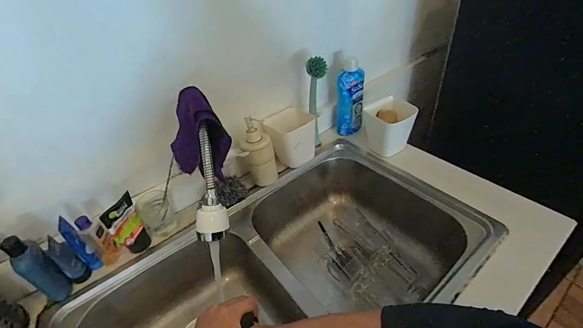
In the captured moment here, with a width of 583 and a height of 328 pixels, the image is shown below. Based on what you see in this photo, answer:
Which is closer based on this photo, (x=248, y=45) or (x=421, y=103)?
(x=248, y=45)

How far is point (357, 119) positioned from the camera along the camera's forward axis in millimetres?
874

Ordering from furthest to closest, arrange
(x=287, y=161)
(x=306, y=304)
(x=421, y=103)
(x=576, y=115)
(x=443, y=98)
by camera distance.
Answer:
1. (x=421, y=103)
2. (x=443, y=98)
3. (x=287, y=161)
4. (x=306, y=304)
5. (x=576, y=115)

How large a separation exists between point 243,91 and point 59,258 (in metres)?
0.52

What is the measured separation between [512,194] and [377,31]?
654 millimetres

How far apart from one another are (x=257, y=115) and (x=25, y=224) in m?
0.54

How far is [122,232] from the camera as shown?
1.974 feet

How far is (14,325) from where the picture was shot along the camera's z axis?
51.3cm

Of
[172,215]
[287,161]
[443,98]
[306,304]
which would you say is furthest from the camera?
[443,98]

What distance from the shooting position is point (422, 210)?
0.70 m

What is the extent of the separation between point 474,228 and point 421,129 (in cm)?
66.8

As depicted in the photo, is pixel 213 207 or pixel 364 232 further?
pixel 364 232

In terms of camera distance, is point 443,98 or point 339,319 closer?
point 339,319

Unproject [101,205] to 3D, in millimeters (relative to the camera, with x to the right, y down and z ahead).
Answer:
(-405, 89, 620)

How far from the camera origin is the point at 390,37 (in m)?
1.01

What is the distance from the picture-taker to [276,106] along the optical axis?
81.6cm

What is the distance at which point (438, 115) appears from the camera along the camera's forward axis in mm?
1059

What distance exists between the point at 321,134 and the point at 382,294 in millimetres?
468

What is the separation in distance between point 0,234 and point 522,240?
3.249 feet

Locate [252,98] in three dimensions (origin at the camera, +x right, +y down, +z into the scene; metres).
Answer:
(-0.104, -0.173, 0.774)

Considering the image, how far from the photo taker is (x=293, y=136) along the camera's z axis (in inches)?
29.22

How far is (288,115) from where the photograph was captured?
812 mm

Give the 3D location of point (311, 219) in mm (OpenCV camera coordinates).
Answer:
(60, 170, 883)
